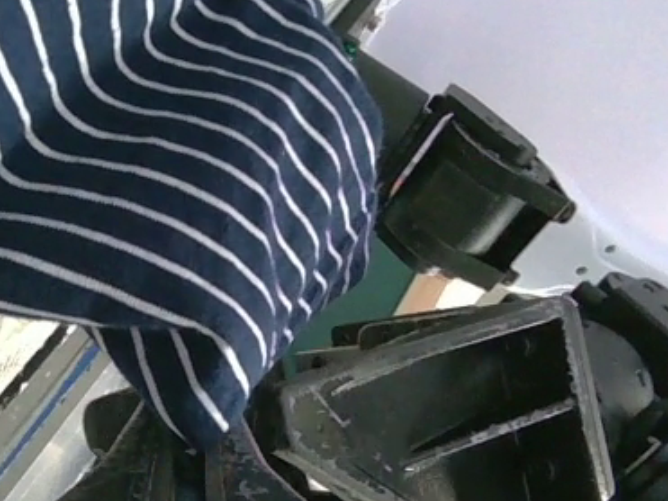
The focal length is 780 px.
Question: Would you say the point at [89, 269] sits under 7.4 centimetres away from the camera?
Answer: nope

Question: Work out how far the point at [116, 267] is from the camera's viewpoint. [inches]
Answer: Depth: 4.0 inches.

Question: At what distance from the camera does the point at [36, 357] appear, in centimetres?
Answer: Roughly 25.3 centimetres.

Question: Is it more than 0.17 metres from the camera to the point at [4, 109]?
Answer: nope

